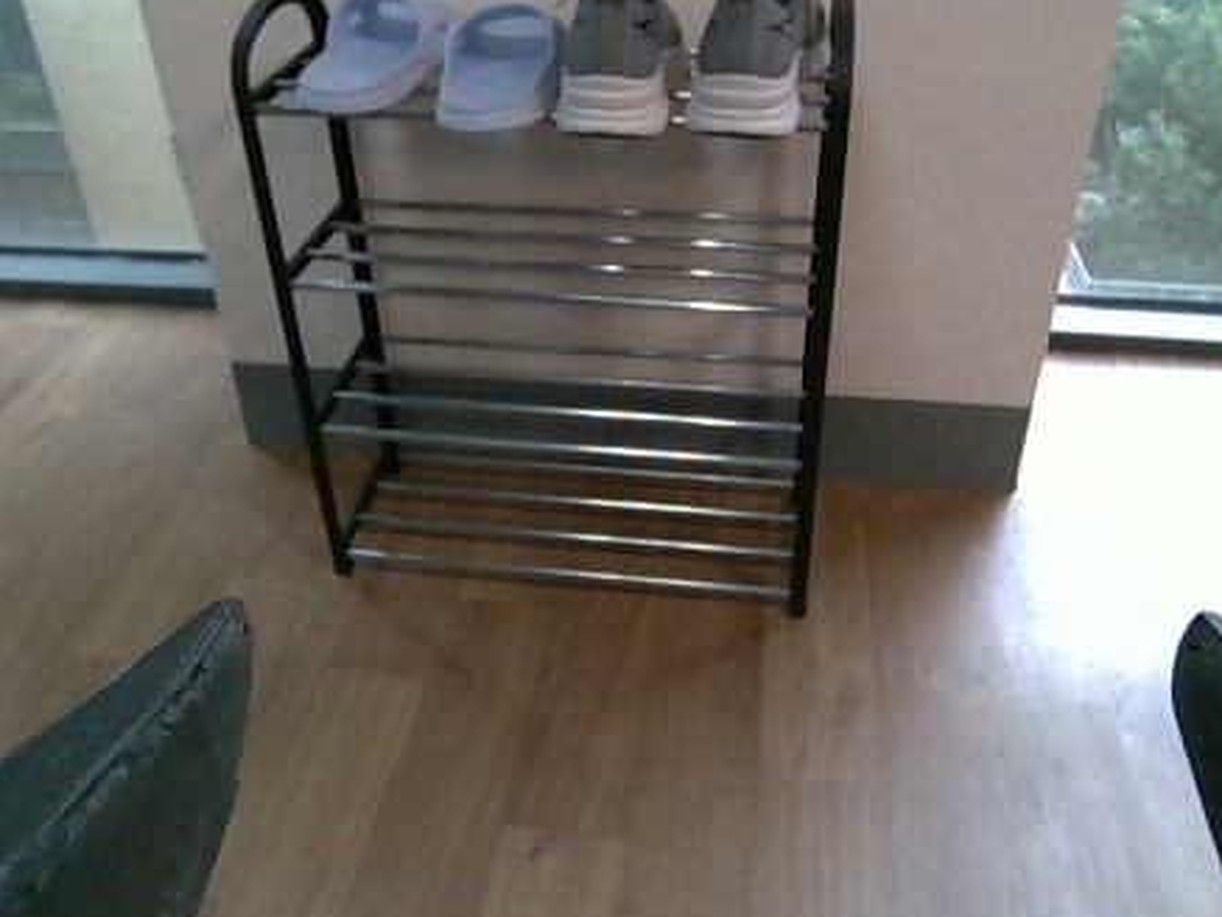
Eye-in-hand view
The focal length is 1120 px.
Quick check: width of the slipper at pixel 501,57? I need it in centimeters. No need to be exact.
Roughly 9 centimeters.
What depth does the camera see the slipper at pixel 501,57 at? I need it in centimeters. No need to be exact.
Depth: 92 centimeters.
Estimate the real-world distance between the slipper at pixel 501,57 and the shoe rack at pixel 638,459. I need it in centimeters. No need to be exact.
Around 54 centimeters, point to point.
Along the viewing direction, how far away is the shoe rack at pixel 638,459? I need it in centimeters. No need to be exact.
130 centimeters.
